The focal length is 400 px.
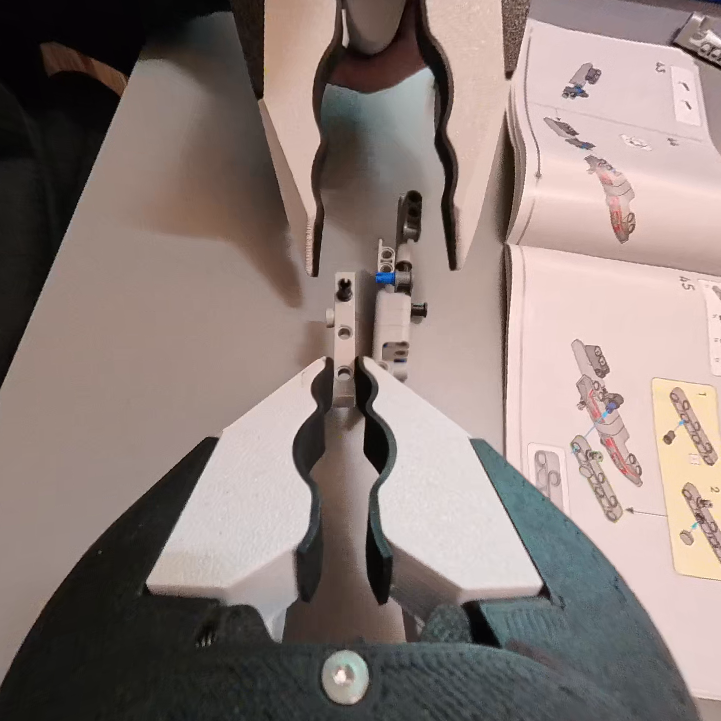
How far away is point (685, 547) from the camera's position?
168mm

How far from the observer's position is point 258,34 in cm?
15.0

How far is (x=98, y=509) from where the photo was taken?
0.488 ft

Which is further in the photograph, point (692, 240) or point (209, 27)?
point (209, 27)

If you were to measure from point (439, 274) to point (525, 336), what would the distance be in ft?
0.171

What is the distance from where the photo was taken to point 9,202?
215 mm

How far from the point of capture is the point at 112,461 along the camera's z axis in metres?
0.157

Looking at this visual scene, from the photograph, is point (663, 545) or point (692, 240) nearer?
point (663, 545)

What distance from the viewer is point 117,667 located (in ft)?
0.160

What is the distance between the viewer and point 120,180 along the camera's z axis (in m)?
0.214

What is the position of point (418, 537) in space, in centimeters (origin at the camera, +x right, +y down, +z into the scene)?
(1.0, 3.2, 6.9)

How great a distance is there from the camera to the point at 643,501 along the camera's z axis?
0.174 meters

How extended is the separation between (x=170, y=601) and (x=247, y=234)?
0.184 m

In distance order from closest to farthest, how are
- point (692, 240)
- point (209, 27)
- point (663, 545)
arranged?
point (663, 545) → point (692, 240) → point (209, 27)

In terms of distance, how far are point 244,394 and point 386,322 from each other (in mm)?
69

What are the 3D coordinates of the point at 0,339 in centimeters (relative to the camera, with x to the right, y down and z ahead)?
(-17.1, -0.9, 18.5)

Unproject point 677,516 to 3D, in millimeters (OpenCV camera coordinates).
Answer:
(136, 68, 173)

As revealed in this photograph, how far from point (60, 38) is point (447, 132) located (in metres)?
0.272

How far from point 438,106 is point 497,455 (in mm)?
164

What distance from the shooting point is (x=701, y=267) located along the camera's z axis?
0.743 ft

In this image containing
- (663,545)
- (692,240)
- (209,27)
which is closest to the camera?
(663,545)

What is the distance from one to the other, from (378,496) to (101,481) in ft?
0.438
